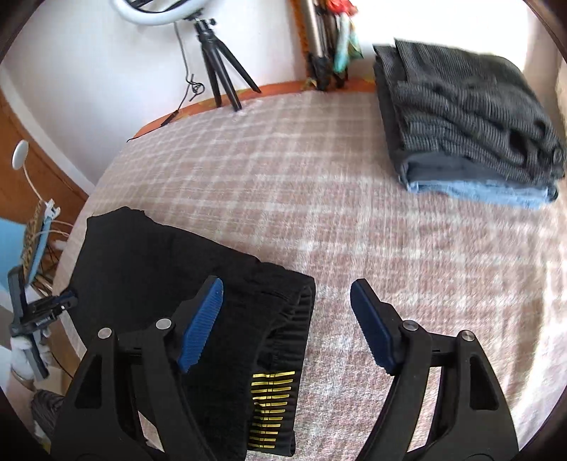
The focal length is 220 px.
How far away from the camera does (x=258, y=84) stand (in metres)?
0.429

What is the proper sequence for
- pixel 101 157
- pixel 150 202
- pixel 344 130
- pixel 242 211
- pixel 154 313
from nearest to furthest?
1. pixel 154 313
2. pixel 242 211
3. pixel 344 130
4. pixel 150 202
5. pixel 101 157

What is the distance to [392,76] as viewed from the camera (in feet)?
0.651

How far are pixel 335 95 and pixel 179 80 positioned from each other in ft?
1.371

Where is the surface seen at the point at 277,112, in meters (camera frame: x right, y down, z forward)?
(-0.011, -0.184, 0.327)

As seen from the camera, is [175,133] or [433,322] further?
[175,133]

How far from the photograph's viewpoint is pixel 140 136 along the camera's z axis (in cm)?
54.1

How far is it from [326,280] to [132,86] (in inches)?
29.65

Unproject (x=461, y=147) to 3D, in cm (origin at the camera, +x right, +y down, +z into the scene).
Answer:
(14.8, -6.4, 12.9)

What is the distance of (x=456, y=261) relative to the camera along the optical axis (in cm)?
14.5

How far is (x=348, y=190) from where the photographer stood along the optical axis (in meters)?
0.212

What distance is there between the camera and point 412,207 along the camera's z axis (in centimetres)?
18.3

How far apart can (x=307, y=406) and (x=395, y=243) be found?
15.3 centimetres

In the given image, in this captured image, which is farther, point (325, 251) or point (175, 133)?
point (175, 133)

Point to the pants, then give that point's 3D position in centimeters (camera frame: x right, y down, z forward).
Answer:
(160, 266), at (-12.6, 4.3, 19.3)

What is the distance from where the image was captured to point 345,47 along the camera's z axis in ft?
0.817

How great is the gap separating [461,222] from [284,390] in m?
0.213

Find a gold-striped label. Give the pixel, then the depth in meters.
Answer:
(271, 408), 0.117 meters

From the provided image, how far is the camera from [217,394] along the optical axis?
0.396ft
